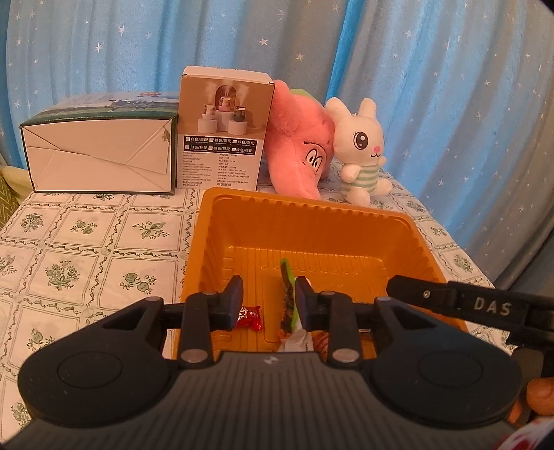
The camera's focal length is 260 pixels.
Point (180, 13) — depth? Use centimeters. Roughly is fine. Say it as you would aloud.
Answer:
Fifty centimetres.
What's the depth of point (173, 29) in this frame? Use centimeters. Roughly is fine. Say it as you would aloud.
Answer:
Fifty-two centimetres.
Is the camera more than 40 centimetres away from point (456, 218)? Answer yes or no.
Answer:
Yes.
So how far is point (180, 13) from point (456, 218)? Use centimeters. Roughly is fine. Say it as you would aloud.
Answer:
One hundred fifteen centimetres.
what's the real distance point (334, 20) to point (235, 331)
Use centimeters. Roughly is fine. Say it as you would aloud.
Answer:
Sixty centimetres.
Guess how far point (253, 170) is from the lens. Use centimeters. Roughly is fine. Say it as you would aloud.
Answer:
Forty-one centimetres.
quick q: point (235, 331) under 9.8 centimetres from the cam? Answer yes or no.
Answer:
No.
What's the distance to point (334, 20) from the camera position? Use centimeters. Roughly is fine. Say it as you would aloud.
Answer:
Forty-three centimetres.
